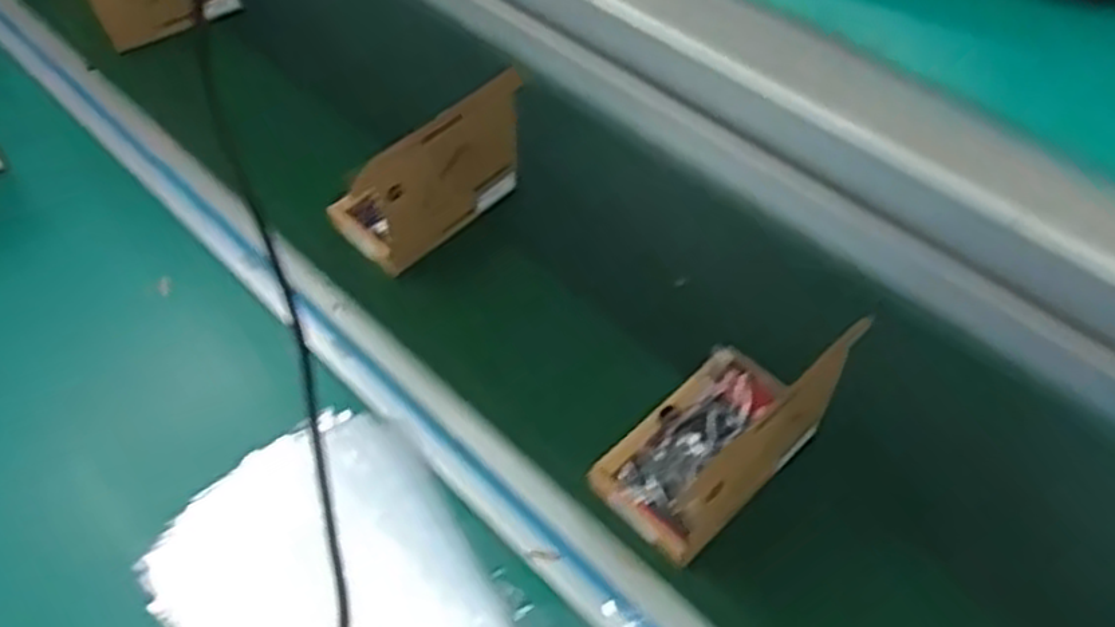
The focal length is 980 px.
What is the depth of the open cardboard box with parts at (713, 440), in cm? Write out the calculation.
Edge pixels: (645, 540), (870, 315)
Actual size ≈ 18.9 cm
Size in the image = √((870 - 645)² + (540 - 315)²) = 318 px
Depth = focal length × actual size / size in the image = 980 × 18.9 / 318 = 58.2 cm
